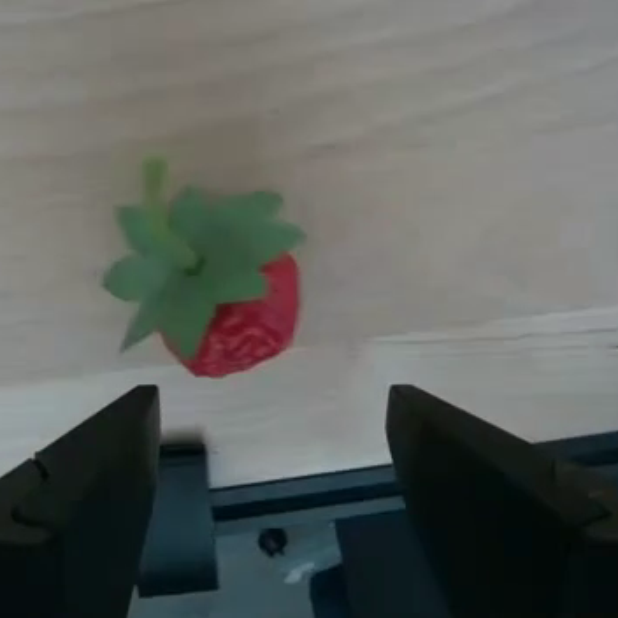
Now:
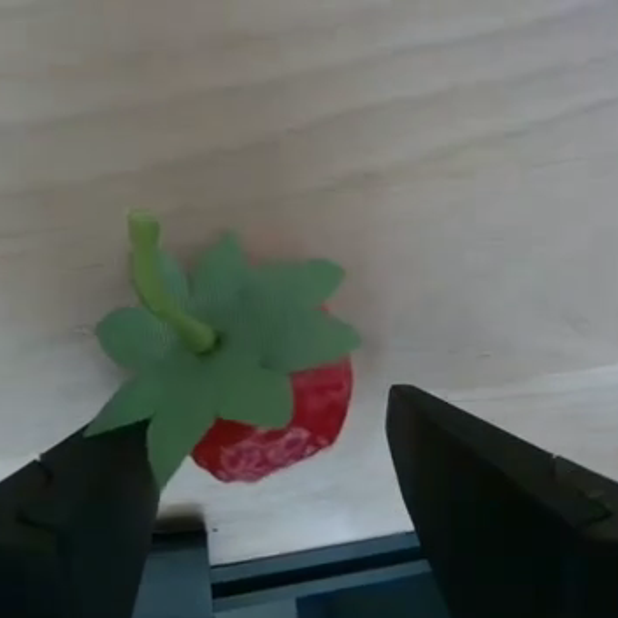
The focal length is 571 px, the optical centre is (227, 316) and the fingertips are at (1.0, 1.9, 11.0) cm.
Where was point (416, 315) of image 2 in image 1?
[373, 263]
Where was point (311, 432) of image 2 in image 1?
[266, 331]
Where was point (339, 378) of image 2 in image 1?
[286, 276]
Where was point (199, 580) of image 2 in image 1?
[200, 503]
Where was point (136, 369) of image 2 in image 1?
[141, 299]
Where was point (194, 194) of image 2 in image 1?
[196, 157]
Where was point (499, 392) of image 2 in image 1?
[449, 335]
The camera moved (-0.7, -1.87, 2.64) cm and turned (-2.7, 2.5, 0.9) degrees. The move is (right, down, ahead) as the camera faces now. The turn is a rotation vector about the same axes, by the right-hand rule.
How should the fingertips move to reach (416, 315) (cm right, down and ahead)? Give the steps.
Same point in image 1: (373, 263)
Lens distortion: small
Without the rotation = (373, 263) rotated by (2.7, -2.5, -0.9) degrees = (346, 234)
Shift in y = 234 - 315 = -81 px
Pixels from centre = 234 - 316 = -82 px
Depth = (focal length * move down - pixels from centre * move ahead) / shift = (571 * (-1.87) - (-82) * 2.64) / (-81) = (-1067.77 - (-216.48)) / (-81) = -851.29 / (-81) = 10.5 cm
Right of the camera = (x - centre x) * depth / focal length = (416 - 227) * 10.5 / 571 = 3.5 cm
Down from the camera = (y - centre y) * depth / focal length = (315 - 316) * 10.5 / 571 = 0.0 cm
From the fingertips = (right, down, depth) - fingertips = (3.5, 0.0, 10.5) - (1.0, 1.9, 11.0) = (2.5, -1.9, -0.5) cm
Between the fingers? no
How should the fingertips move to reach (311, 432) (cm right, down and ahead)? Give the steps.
Same point in image 1: (266, 331)
Lens distortion: small
Without the rotation = (266, 331) rotated by (2.7, -2.5, -0.9) degrees = (241, 304)
Shift in y = 304 - 432 = -128 px
Pixels from centre = 304 - 316 = -12 px
Depth = (focal length * move down - pixels from centre * move ahead) / shift = (571 * (-1.87) - (-12) * 2.64) / (-128) = (-1067.77 - (-31.68)) / (-128) = -1036.09 / (-128) = 8.1 cm
Right of the camera = (x - centre x) * depth / focal length = (311 - 227) * 8.1 / 571 = 1.2 cm
Down from the camera = (y - centre y) * depth / focal length = (432 - 316) * 8.1 / 571 = 1.6 cm
From the fingertips = (right, down, depth) - fingertips = (1.2, 1.6, 8.1) - (1.0, 1.9, 11.0) = (0.2, -0.3, -2.9) cm
Between the fingers? maybe
